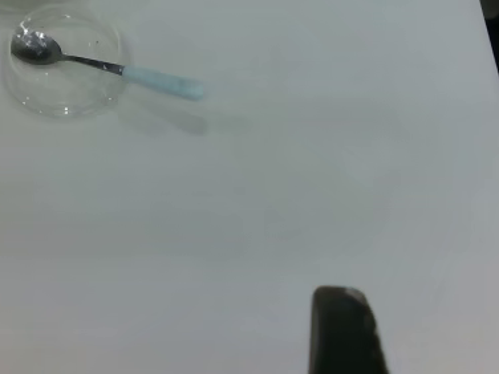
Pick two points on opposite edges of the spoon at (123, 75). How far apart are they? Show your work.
Physical span ≈ 13.5 cm
Edge pixels: (11, 40), (198, 99)
Span in pixels = √((198 - 11)² + (99 - 40)²) = 196 px
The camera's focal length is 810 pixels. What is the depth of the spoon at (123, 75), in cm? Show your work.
Depth = focal length · physical span / span in pixels = 810 · 13.5 / 196 = 55.8 cm
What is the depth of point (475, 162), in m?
0.531
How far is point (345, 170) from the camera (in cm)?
52.2
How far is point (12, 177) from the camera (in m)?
0.506
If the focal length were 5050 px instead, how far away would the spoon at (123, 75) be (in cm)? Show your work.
Depth = focal length · physical span / span in pixels = 5050 · 13.5 / 196 = 347.8 cm
